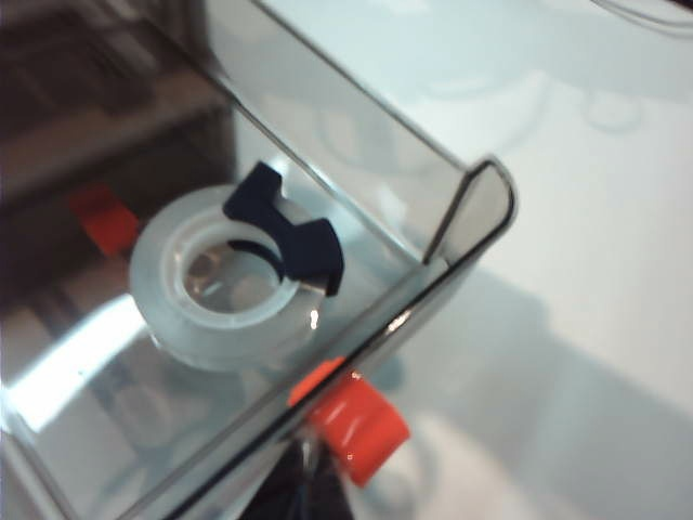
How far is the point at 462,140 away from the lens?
10.76 inches

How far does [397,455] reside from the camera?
17.5cm

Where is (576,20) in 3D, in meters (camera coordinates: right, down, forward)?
(0.164, -0.179, 0.367)

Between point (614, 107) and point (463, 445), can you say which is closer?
point (463, 445)

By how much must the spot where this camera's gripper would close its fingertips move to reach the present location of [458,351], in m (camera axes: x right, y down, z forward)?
(0.051, -0.001, 0.107)

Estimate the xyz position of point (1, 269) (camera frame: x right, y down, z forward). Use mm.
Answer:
(-133, 3, 185)

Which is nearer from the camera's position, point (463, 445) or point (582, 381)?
point (463, 445)

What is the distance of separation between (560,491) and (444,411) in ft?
0.158

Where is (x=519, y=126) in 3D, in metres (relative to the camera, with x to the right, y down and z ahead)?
(0.095, -0.079, 0.288)

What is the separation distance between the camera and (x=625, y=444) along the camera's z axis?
0.624 feet

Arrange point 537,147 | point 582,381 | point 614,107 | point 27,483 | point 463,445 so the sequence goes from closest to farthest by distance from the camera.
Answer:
1. point 27,483
2. point 463,445
3. point 582,381
4. point 537,147
5. point 614,107

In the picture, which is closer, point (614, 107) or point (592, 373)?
point (592, 373)

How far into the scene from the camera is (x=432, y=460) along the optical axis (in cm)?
17.6

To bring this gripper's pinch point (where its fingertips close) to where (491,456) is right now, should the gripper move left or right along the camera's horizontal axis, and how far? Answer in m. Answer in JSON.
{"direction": "right", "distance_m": 0.059}

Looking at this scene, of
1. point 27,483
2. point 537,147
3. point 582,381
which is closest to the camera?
point 27,483

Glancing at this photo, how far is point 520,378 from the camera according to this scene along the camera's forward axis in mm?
199

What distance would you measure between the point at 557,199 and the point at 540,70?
0.112 meters

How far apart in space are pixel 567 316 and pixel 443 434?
83mm

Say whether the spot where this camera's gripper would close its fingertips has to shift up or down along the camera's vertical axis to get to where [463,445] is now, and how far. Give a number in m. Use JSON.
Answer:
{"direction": "down", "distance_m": 0.030}

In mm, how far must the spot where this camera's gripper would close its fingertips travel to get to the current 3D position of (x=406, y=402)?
97

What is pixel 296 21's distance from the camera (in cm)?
30.8

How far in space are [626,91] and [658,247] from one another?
13.1 centimetres

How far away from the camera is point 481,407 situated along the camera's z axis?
0.190 m

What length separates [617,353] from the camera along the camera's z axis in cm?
21.3

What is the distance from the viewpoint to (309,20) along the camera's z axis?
31.1cm

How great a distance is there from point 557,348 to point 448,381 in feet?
0.172

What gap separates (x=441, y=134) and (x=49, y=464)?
0.229 metres
